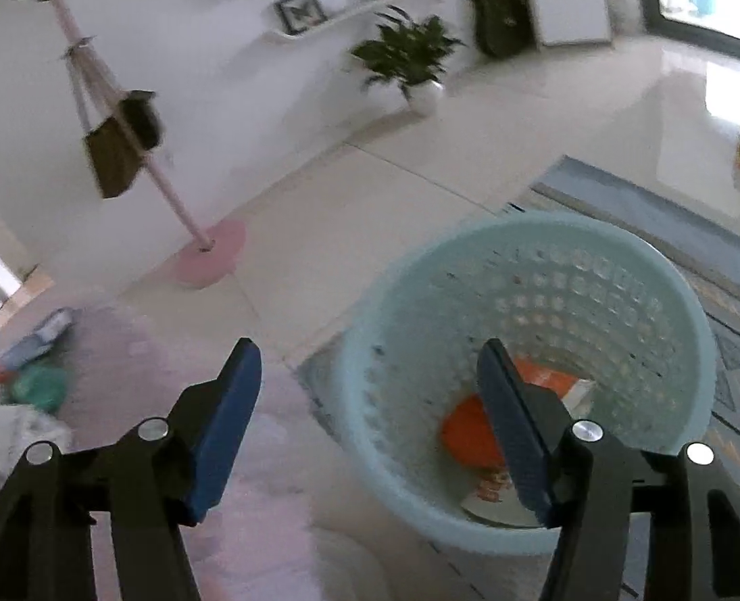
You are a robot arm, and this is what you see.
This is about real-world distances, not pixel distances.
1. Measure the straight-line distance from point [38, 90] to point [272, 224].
About 3.7ft
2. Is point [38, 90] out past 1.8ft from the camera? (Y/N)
Y
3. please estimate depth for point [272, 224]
About 5.4ft
